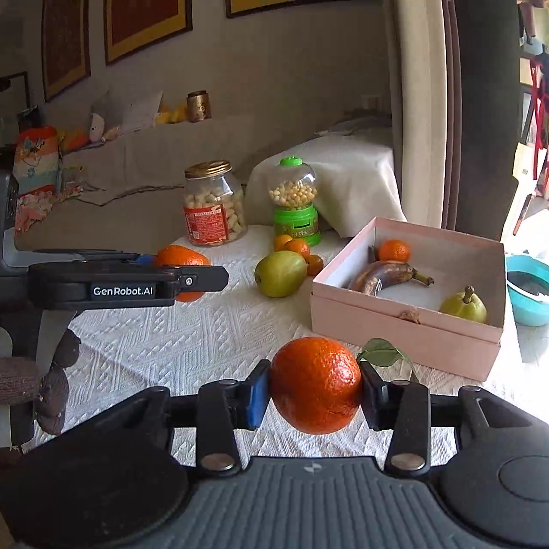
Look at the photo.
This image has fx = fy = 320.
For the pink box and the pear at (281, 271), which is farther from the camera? The pear
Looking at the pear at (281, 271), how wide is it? 2.7 in
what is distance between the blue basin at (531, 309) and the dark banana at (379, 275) 39.2 in
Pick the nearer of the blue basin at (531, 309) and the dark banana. The dark banana
